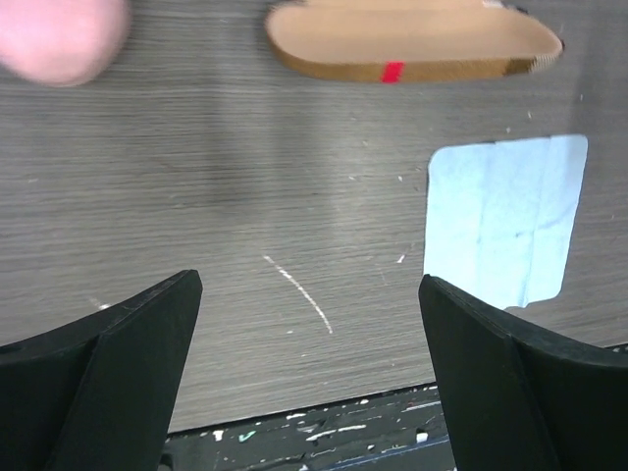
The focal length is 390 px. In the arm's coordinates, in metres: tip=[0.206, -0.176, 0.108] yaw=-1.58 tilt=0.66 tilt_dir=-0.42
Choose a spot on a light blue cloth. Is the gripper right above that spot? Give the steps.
Light blue cloth: pixel (502, 198)
Going straight down, the gripper lands at: (264, 222)
Offset right in the image ≈ 0.176 m
Offset up in the image ≈ 0.008 m
Image right, in the arm's axes = (cos(yaw), sin(yaw)) = (cos(-1.58), sin(-1.58)) = (-0.009, -1.000)
Image up, in the arm's axes = (-sin(yaw), cos(yaw)) = (1.000, -0.009)
Move = offset right · image right + offset up · image up = 0.176 · (-0.009, -1.000) + 0.008 · (1.000, -0.009) = (0.006, -0.176) m
New position = tip + move = (0.206, -0.176) + (0.006, -0.176) = (0.212, -0.352) m
Distance to move = √(0.006² + (-0.176)²) = 0.176 m
Lined up (within 0.02 m)? 0.176 ≥ 0.02, so no
